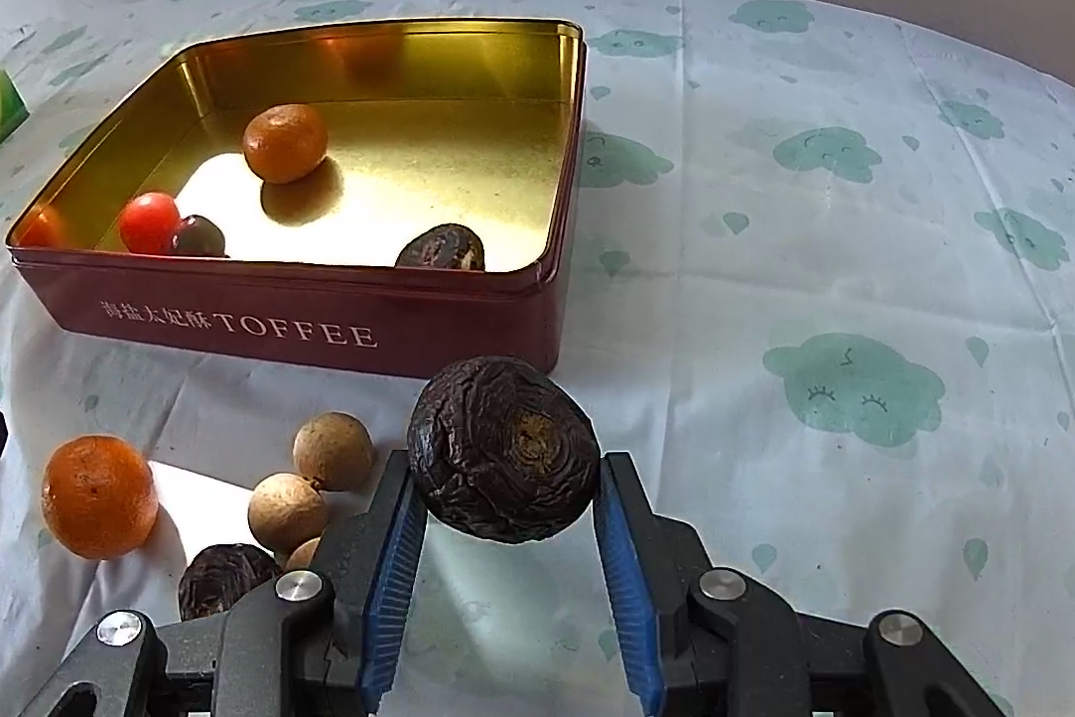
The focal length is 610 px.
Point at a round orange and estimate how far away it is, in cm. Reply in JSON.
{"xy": [96, 498], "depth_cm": 14.3}
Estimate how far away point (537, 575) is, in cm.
15.8
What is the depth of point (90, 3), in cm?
71.0
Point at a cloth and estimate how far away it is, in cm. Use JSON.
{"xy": [901, 323], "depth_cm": 20.5}
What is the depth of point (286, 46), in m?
0.302
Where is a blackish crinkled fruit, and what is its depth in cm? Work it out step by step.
Location: (504, 457)
Edge pixels: (410, 419), (597, 481)
Apparent size = sqrt((597 - 410)^2 + (481 - 419)^2) = 197 px
True size: about 3.7 cm
Distance = focal length * true size / apparent size = 610 * 3.7 / 197 = 11.5 cm
